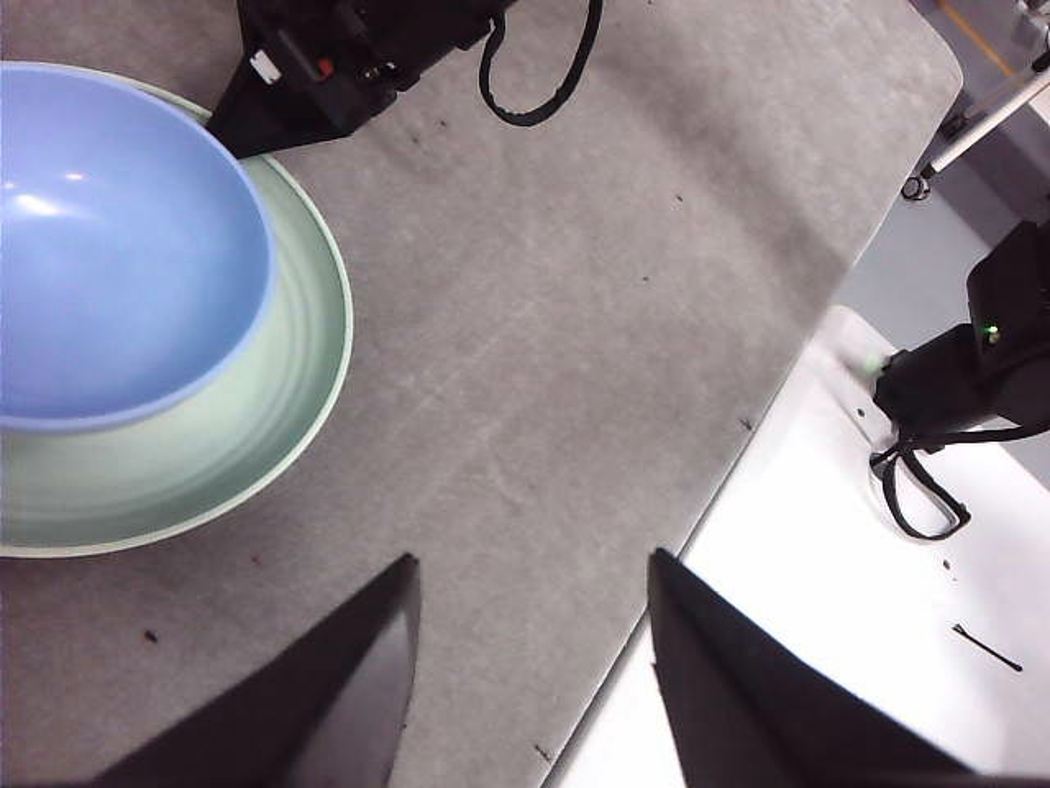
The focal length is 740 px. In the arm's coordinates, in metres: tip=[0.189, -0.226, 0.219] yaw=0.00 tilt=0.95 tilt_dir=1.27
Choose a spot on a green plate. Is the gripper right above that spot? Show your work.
Green plate: at (304, 378)
Going straight down, the gripper lands at: (338, 720)
Gap right in the picture ≈ -0.035 m
Gap up in the picture ≈ 0.129 m
Picture right, in the arm's axes = (cos(yaw), sin(yaw)) = (cos(0.00), sin(0.00)) = (1.000, 0.000)
Picture up, in the arm's axes = (-sin(yaw), cos(yaw)) = (0.000, 1.000)
Move = gap right × picture right + gap up × picture up = -0.035 × (1.000, 0.000) + 0.129 × (0.000, 1.000) = (-0.035, 0.129) m
Goal = tip + move = (0.189, -0.226) + (-0.035, 0.129) = (0.154, -0.097) m
Length of the move = √((-0.035)² + 0.129²) = 0.134 m
Lined up (within 0.02 m)? 0.134 ≥ 0.02, so no
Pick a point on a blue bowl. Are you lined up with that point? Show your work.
Blue bowl: at (115, 247)
Going straight down, the gripper lands at: (338, 720)
Gap right in the picture ≈ -0.112 m
Gap up in the picture ≈ 0.158 m
Picture right, in the arm's axes = (cos(yaw), sin(yaw)) = (cos(0.00), sin(0.00)) = (1.000, 0.000)
Picture up, in the arm's axes = (-sin(yaw), cos(yaw)) = (0.000, 1.000)
Move = gap right × picture right + gap up × picture up = -0.112 × (1.000, 0.000) + 0.158 × (0.000, 1.000) = (-0.112, 0.158) m
Goal = tip + move = (0.189, -0.226) + (-0.112, 0.158) = (0.077, -0.068) m
Length of the move = √((-0.112)² + 0.158²) = 0.194 m
Lined up (within 0.02 m)? 0.194 ≥ 0.02, so no
